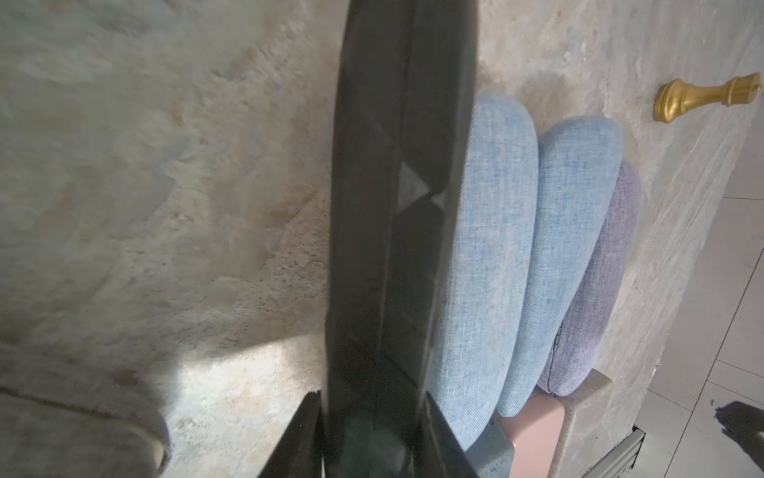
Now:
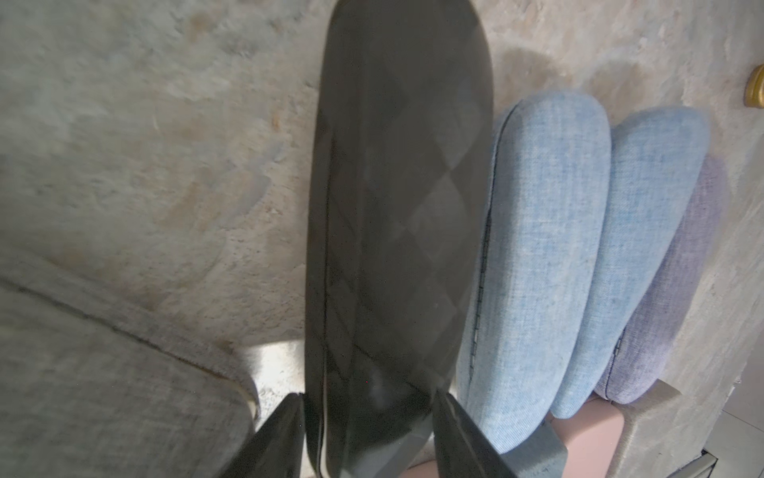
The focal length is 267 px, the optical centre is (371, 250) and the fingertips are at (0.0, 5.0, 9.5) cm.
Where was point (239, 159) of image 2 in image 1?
[131, 156]
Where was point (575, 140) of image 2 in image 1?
[505, 145]
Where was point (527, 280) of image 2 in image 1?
[467, 286]
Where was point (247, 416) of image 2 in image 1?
[142, 462]
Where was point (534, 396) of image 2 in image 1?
[479, 400]
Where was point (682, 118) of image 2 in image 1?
[600, 128]
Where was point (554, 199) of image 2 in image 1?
[488, 203]
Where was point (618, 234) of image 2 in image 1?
[549, 236]
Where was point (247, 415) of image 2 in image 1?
[142, 461]
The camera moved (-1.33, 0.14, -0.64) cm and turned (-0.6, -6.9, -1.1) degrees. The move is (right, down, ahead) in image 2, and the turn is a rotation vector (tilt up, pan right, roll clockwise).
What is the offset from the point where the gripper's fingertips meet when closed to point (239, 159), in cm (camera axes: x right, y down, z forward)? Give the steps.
Same point in image 1: (131, 156)
Lens distortion: small
Corrected for the turn = (131, 156) rotated by (0.6, 6.9, 1.1) degrees = (185, 158)
Disparity in x = 185 - 239 = -54 px
Pixels from centre = 185 - 371 = -186 px
Depth = (focal length * move right - pixels from centre * move ahead) / disparity = (267 * (-1.33) - (-186) * (-0.64)) / (-54) = (-355.11 - 119.04) / (-54) = -474.15 / (-54) = 8.8 cm
Right of the camera ≈ -4.4 cm
Down from the camera ≈ -2.8 cm
From the fingertips = (right, down, depth) - fingertips = (-4.4, -2.8, 8.8) - (0.0, 5.0, 9.5) = (-4.4, -7.8, -0.7) cm
Is that point where the fingertips would close? no
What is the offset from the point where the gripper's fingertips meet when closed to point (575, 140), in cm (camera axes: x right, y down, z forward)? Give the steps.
Same point in image 1: (505, 145)
Lens distortion: small
Corrected for the turn = (505, 145) rotated by (0.6, 6.9, 1.1) degrees = (551, 137)
Disparity in x = 551 - 575 = -24 px
Pixels from centre = 551 - 371 = 180 px
Depth = (focal length * move right - pixels from centre * move ahead) / disparity = (267 * (-1.33) - 180 * (-0.64)) / (-24) = (-355.11 - (-115.2)) / (-24) = -239.91 / (-24) = 10.0 cm
Right of the camera ≈ 7.7 cm
Down from the camera ≈ -3.9 cm
From the fingertips = (right, down, depth) - fingertips = (7.7, -3.9, 10.0) - (0.0, 5.0, 9.5) = (7.7, -8.9, 0.5) cm
Is that point where the fingertips would close? no
